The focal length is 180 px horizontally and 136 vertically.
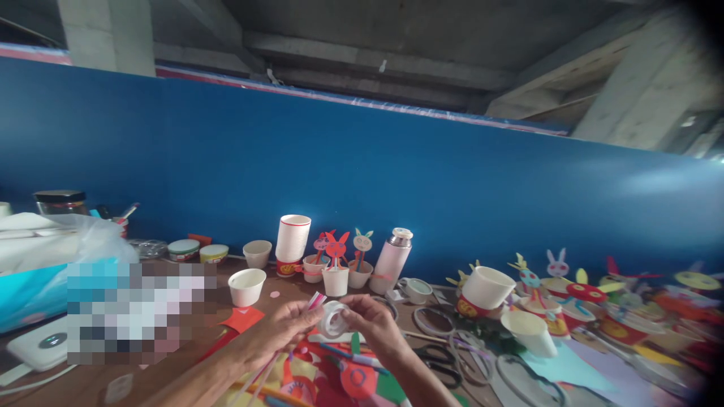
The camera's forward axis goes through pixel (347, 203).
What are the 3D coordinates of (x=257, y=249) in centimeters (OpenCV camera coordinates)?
(-23.8, 16.2, 46.9)

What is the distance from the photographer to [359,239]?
48.9cm

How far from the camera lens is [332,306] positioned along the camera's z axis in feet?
0.897

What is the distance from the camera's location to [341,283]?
430mm

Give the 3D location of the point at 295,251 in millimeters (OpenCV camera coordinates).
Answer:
(-132, 163, 451)

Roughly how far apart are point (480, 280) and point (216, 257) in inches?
26.38

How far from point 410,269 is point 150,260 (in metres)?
0.740

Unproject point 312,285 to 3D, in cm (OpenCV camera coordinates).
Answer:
(-9.2, 29.2, 47.1)

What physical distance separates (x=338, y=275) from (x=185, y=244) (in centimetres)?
44.1

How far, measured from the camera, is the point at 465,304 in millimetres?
425

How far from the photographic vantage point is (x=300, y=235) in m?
0.441

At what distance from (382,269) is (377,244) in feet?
0.407

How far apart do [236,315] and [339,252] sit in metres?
0.263

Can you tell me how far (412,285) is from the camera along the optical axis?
479mm

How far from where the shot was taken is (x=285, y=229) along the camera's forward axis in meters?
0.429

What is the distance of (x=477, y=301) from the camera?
0.405m

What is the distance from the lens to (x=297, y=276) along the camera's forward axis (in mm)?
495
